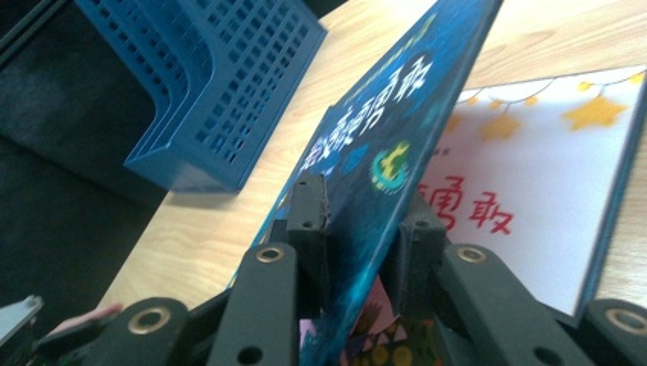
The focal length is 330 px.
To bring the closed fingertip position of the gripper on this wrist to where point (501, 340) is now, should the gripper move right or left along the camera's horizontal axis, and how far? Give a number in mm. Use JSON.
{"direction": "right", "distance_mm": 17}

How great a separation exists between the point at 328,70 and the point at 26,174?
3.471 ft

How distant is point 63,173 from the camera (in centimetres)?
102.0

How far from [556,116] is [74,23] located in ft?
4.306

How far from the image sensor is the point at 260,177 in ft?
1.151

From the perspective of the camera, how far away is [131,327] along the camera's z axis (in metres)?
0.054

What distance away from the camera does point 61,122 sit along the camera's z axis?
1.018m

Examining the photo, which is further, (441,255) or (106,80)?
(106,80)

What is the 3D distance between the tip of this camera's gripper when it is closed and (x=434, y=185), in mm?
89

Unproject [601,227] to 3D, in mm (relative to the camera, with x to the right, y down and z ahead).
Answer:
(102, 17, 120)

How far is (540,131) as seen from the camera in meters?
0.156

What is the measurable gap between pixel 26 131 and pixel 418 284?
127.3 centimetres

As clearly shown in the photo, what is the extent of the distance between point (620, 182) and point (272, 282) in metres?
0.137

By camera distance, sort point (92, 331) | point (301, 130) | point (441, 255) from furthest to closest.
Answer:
point (301, 130), point (92, 331), point (441, 255)

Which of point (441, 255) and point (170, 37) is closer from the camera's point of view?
point (441, 255)

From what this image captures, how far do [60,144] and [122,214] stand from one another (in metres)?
0.282

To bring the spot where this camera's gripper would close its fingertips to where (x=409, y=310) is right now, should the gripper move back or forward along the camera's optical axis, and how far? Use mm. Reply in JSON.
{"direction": "back", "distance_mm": 34}

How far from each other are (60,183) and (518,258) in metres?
1.250

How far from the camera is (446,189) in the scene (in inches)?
6.96

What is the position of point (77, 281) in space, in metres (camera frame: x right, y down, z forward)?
(-0.764, 0.308, 1.023)

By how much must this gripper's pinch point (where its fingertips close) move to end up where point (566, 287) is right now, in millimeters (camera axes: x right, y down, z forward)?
(79, 31, 6)

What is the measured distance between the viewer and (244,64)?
378 millimetres

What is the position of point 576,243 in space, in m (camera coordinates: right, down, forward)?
(0.095, 0.023, 0.123)

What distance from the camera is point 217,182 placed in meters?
0.362

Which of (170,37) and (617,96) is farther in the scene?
(170,37)

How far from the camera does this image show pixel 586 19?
0.565ft

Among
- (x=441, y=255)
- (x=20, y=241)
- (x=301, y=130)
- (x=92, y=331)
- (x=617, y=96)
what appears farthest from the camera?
(x=20, y=241)
